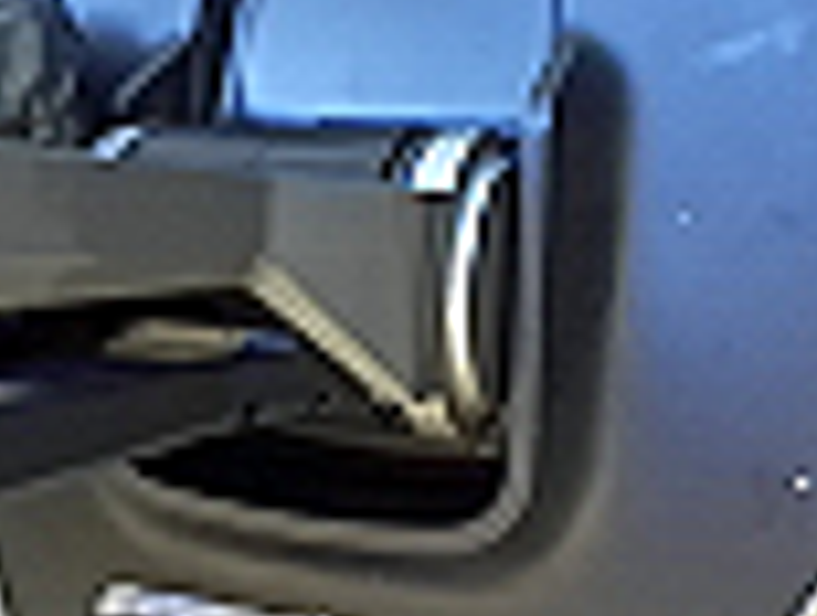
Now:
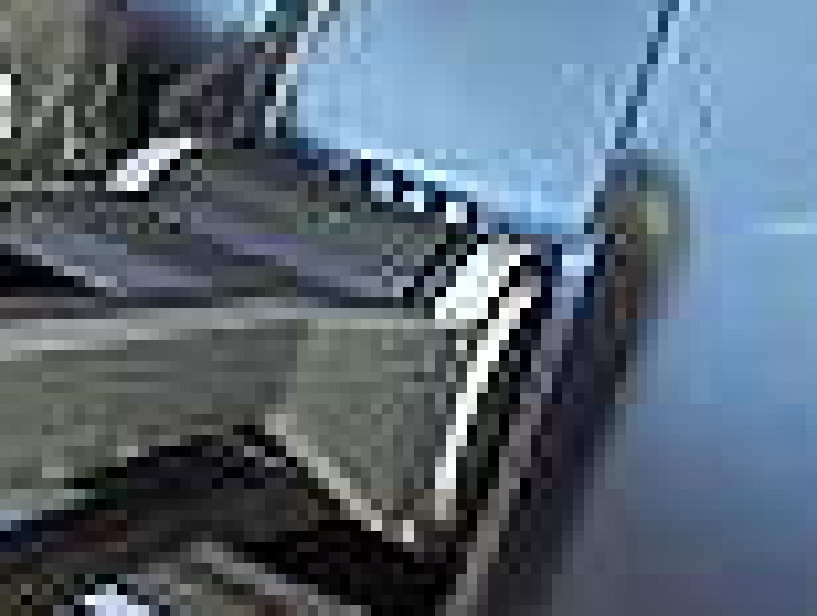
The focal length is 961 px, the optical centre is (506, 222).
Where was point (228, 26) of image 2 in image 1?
[165, 27]
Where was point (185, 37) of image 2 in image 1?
[129, 53]
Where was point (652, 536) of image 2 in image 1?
[681, 376]
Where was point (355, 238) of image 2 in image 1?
[319, 154]
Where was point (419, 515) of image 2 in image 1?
[444, 390]
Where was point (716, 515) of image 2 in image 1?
[736, 337]
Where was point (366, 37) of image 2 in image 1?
[293, 11]
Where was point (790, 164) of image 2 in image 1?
out of view
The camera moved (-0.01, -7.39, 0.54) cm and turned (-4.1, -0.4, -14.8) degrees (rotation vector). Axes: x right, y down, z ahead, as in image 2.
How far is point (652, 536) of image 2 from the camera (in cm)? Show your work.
Same point in image 1: (681, 376)
Lens distortion: small
With the camera's turn undone = (681, 376) rotated by (4.1, 0.4, 14.8) degrees = (650, 347)
Parallax in y = 347 − 536 = -189 px
Pixels from centre = 347 − 222 = 125 px
Depth = (focal length × move down − pixels from centre × move ahead) ÷ parallax = (961 × (-7.39) − 125 × 0.54) ÷ (-189) = (-7101.79 − 67.5) ÷ (-189) = -7169.29 ÷ (-189) = 37.9 cm
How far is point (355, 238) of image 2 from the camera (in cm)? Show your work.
Same point in image 1: (319, 154)
Lens distortion: small
With the camera's turn undone = (319, 154) rotated by (4.1, 0.4, 14.8) degrees = (357, 40)
Parallax in y = 40 − 238 = -198 px
Pixels from centre = 40 − 222 = -182 px
Depth = (focal length × move down − pixels from centre × move ahead) ÷ parallax = (961 × (-7.39) − (-182) × 0.54) ÷ (-198) = (-7101.79 − (-98.28)) ÷ (-198) = -7003.51 ÷ (-198) = 35.4 cm
